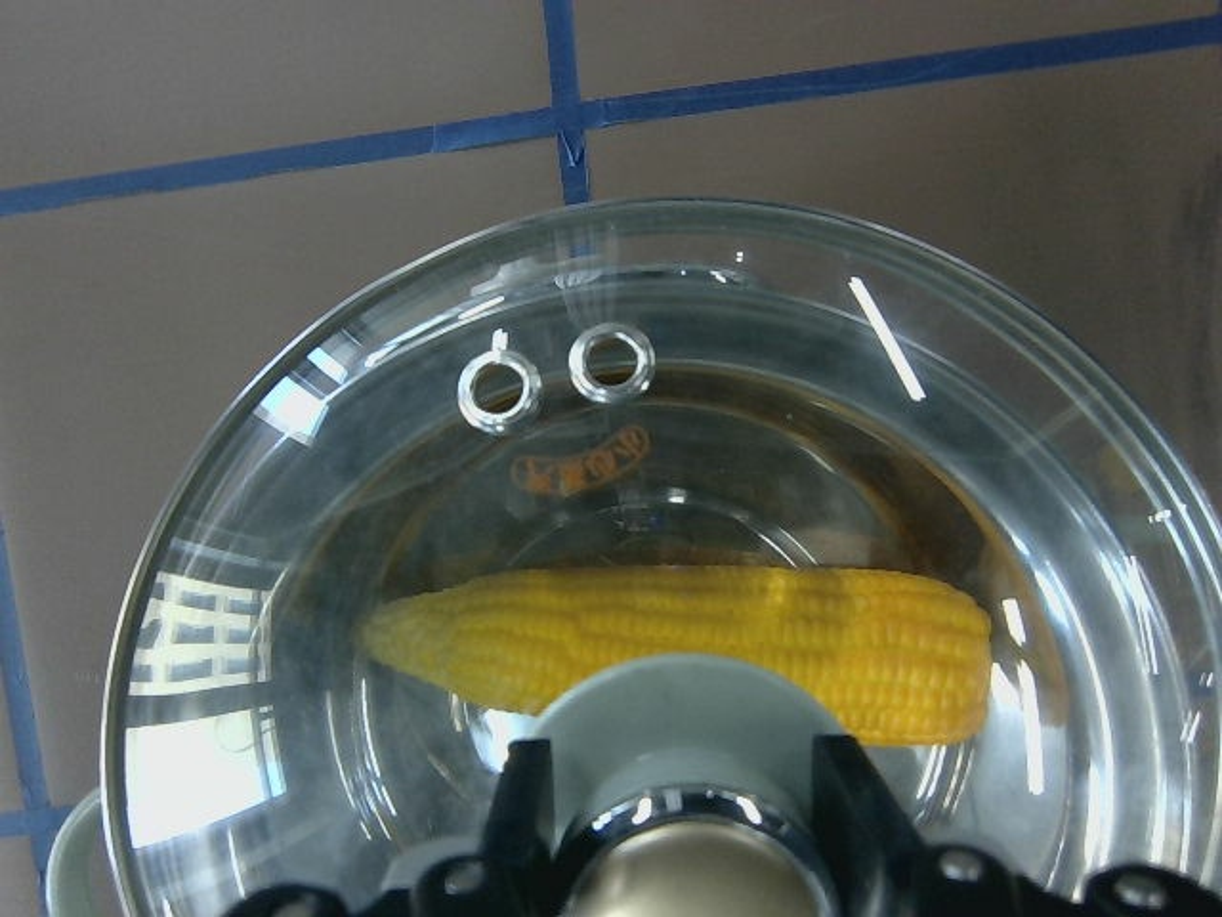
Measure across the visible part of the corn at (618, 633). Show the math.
Real size ≈ 16.8 cm
Endpoints: (375, 612), (987, 667)
Size in the image = sqrt((987 - 375)^2 + (667 - 612)^2) = 614 px
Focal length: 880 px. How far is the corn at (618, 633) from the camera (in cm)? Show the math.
Depth = focal length * real size / size in the image = 880 * 16.8 / 614 = 24.1 cm
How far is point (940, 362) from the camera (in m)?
0.204
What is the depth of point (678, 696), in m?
0.153
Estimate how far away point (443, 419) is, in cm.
21.3
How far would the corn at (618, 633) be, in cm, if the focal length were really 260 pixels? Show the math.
Depth = focal length * real size / size in the image = 260 * 16.8 / 614 = 7.1 cm
